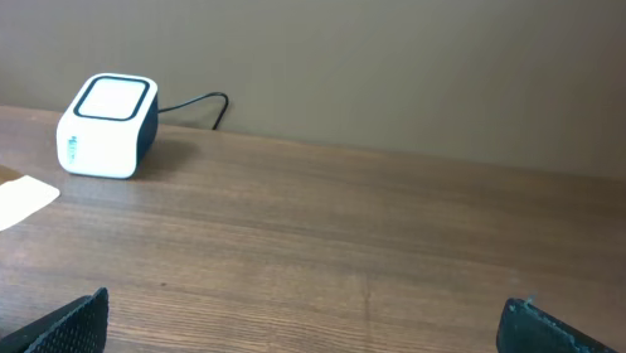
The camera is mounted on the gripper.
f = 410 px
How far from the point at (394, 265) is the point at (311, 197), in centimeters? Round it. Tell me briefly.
The Euclidean distance from the point at (311, 197) to the point at (394, 265) measures 13 centimeters.
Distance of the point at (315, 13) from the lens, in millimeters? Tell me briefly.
The z-distance from the camera to the point at (315, 13) is 551 millimeters.
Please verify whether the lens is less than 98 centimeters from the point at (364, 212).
yes
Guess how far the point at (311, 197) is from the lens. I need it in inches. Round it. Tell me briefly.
Along the camera's viewing axis, the point at (311, 197) is 19 inches out.
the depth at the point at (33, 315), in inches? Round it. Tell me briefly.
In this image, the depth of the point at (33, 315) is roughly 12 inches.
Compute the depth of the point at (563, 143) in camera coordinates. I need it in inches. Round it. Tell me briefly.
The depth of the point at (563, 143) is 25 inches.
